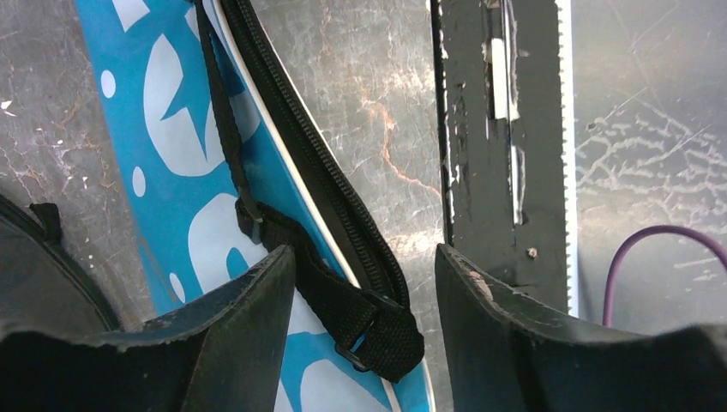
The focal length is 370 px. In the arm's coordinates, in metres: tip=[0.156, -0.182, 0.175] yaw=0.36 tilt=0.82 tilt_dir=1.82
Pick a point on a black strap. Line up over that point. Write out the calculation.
Black strap: pixel (369, 324)
Where the gripper would land: (364, 253)
Offset right in the image ~ 0.000 m
Offset up in the image ~ -0.021 m
Image right, in the arm's axes = (cos(yaw), sin(yaw)) = (cos(0.36), sin(0.36)) = (0.936, 0.352)
Image up, in the arm's axes = (-sin(yaw), cos(yaw)) = (-0.352, 0.936)
Move = offset right * image right + offset up * image up = 0.000 * (0.936, 0.352) + (-0.021) * (-0.352, 0.936) = (0.007, -0.020) m
New position = tip + move = (0.156, -0.182) + (0.007, -0.020) = (0.163, -0.202) m
Length of the move = sqrt(0.007**2 + (-0.020)**2) = 0.021 m
Already lined up (within 0.02 m)? 0.021 >= 0.02, so no
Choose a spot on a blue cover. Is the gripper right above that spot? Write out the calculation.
Blue cover: pixel (198, 252)
Where the gripper would land: (364, 253)
Offset right in the image ~ -0.084 m
Offset up in the image ~ -0.010 m
Image right, in the arm's axes = (cos(yaw), sin(yaw)) = (cos(0.36), sin(0.36)) = (0.936, 0.352)
Image up, in the arm's axes = (-sin(yaw), cos(yaw)) = (-0.352, 0.936)
Move = offset right * image right + offset up * image up = -0.084 * (0.936, 0.352) + (-0.010) * (-0.352, 0.936) = (-0.075, -0.039) m
New position = tip + move = (0.156, -0.182) + (-0.075, -0.039) = (0.081, -0.221) m
Length of the move = sqrt((-0.075)**2 + (-0.039)**2) = 0.085 m
Lined up (within 0.02 m)? 0.085 >= 0.02, so no
